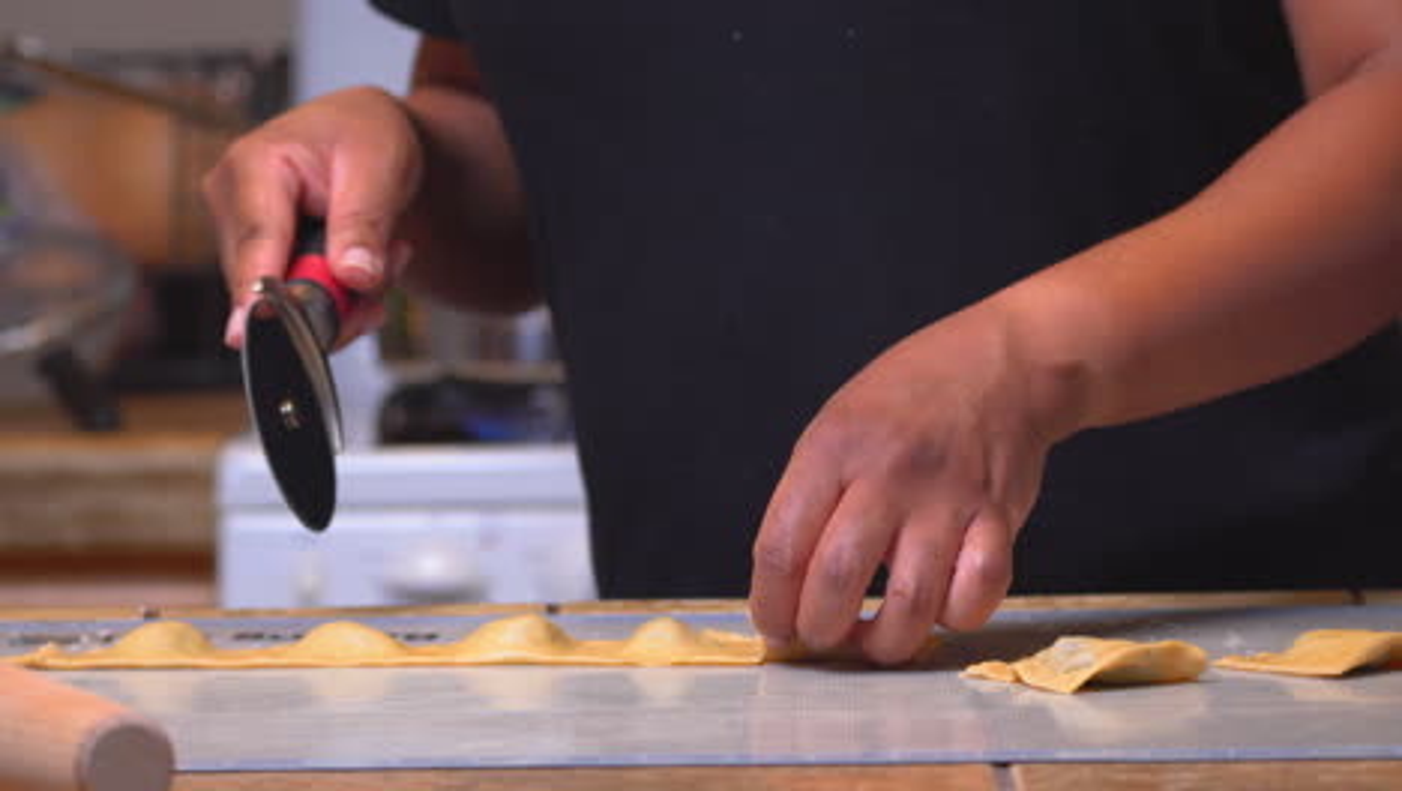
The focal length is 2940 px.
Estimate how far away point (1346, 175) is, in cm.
102.9
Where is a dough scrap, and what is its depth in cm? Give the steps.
Pixel: (1097, 663)
Endpoints: (966, 672), (1205, 657)
Apparent size = sqrt((1205 - 966)**2 + (672 - 657)**2) = 239 px
Actual size ~ 7.7 cm
Distance from the camera = focal length * actual size / apparent size = 2940 * 7.7 / 239 = 94.7 cm
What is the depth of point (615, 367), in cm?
129.8
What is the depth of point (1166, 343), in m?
1.010
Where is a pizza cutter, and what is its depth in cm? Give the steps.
Pixel: (298, 376)
Endpoints: (301, 223), (310, 528)
Apparent size = sqrt((310 - 301)**2 + (528 - 223)**2) = 305 px
Actual size ~ 12.0 cm
Distance from the camera = focal length * actual size / apparent size = 2940 * 12.0 / 305 = 115.7 cm
